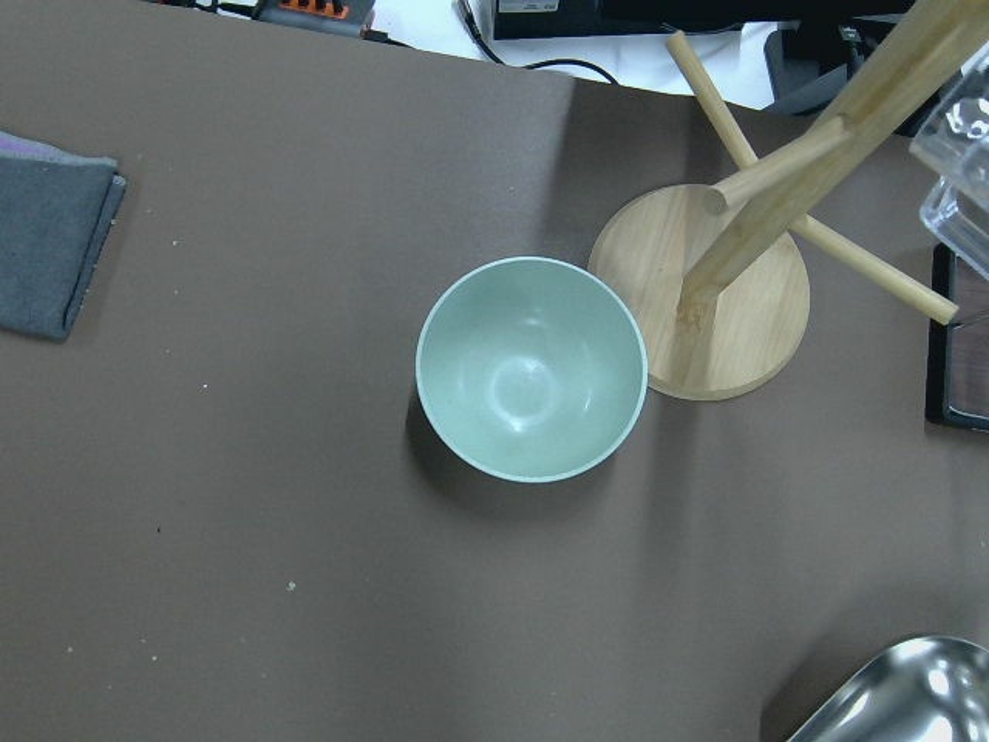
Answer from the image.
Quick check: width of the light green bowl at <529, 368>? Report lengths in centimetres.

Roughly 13.3 cm

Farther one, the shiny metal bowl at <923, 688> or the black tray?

The black tray

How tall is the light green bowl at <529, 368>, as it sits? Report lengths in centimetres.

Roughly 5.2 cm

